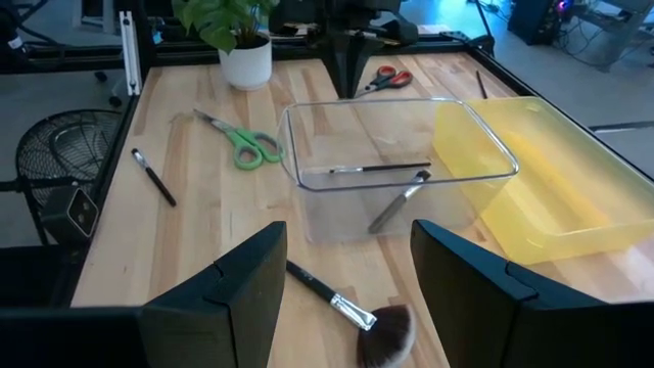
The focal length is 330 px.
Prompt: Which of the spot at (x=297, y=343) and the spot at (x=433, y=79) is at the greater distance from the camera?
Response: spot at (x=433, y=79)

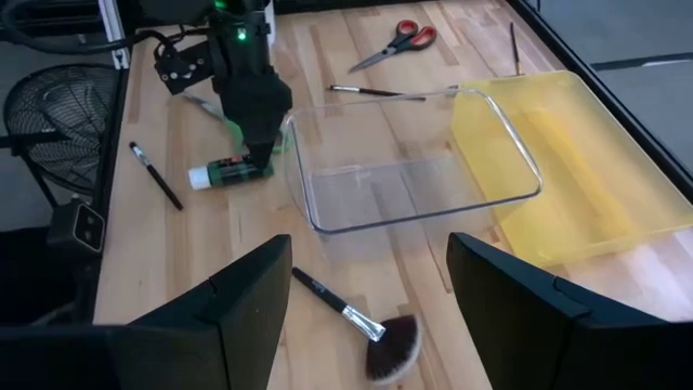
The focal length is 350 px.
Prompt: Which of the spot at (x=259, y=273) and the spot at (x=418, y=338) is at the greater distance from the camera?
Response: spot at (x=418, y=338)

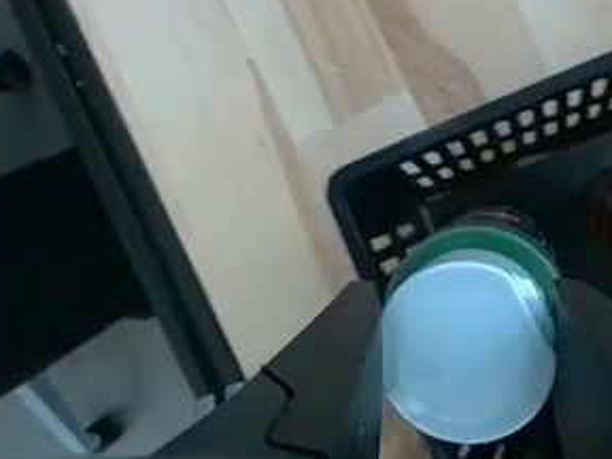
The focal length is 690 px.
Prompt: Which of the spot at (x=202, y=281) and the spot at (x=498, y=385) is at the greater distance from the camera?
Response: spot at (x=202, y=281)

